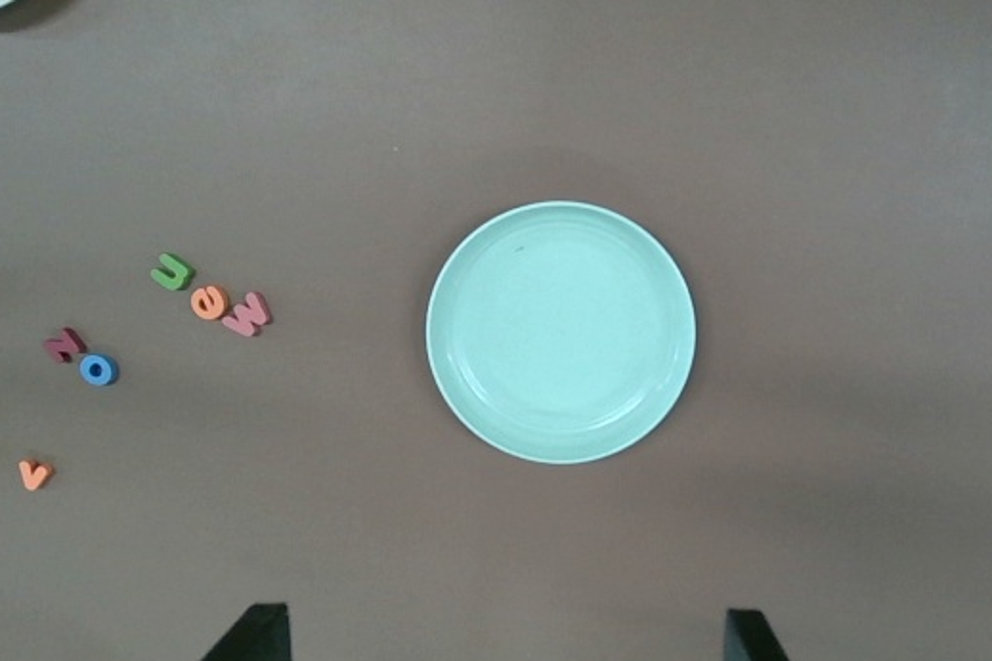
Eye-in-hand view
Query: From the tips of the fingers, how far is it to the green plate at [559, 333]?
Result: 411 mm
